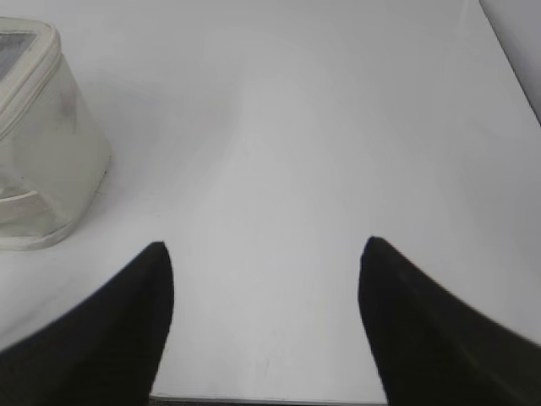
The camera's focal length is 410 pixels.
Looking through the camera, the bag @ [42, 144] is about 31.5 centimetres away.
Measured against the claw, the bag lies left.
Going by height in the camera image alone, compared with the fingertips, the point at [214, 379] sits lower.
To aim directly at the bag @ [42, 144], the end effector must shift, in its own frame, down.
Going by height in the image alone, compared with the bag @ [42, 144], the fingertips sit lower.
